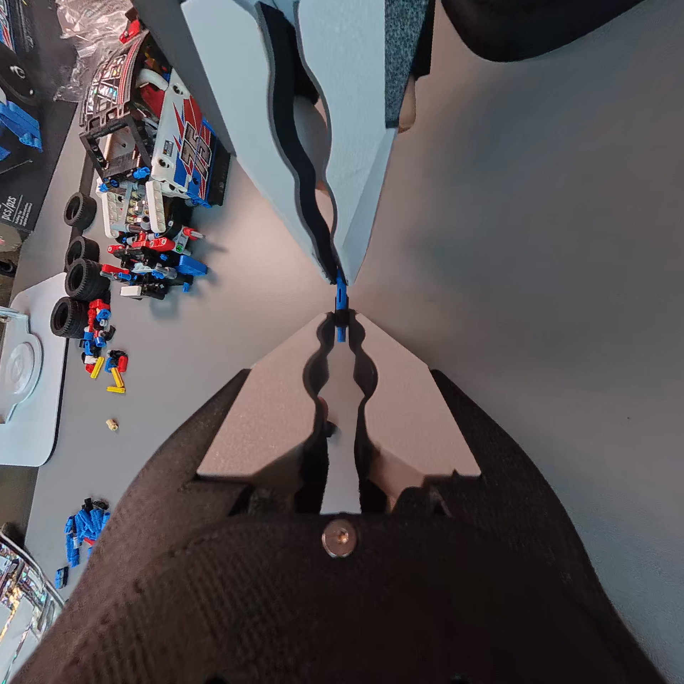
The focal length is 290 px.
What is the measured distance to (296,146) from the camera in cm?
11.3

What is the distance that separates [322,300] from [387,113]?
119 mm

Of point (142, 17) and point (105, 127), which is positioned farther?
point (105, 127)

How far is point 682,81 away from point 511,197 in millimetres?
80

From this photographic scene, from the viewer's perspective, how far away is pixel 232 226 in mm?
246

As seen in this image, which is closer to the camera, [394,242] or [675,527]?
[675,527]

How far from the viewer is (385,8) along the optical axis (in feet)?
0.251

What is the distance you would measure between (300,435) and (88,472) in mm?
330

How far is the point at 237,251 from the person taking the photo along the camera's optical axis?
0.239 m

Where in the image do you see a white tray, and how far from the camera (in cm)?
(26, 370), 34.0 cm

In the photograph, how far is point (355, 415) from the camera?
175 mm

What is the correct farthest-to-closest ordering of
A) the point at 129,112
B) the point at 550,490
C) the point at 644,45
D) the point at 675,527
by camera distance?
1. the point at 129,112
2. the point at 644,45
3. the point at 675,527
4. the point at 550,490

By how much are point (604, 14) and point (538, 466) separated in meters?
0.227

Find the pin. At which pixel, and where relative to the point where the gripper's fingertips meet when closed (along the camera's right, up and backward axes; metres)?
[340, 292], offset (-0.001, 0.010, 0.010)

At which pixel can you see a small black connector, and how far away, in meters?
(340, 317), 0.141 meters

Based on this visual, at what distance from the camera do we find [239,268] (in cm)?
23.5

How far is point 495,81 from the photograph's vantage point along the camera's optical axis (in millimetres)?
169

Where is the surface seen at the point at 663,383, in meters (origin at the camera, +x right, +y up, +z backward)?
(0.135, -0.017, -0.120)

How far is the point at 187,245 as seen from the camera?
0.876ft

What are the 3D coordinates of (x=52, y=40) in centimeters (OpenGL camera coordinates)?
(-38.5, 40.2, -38.2)
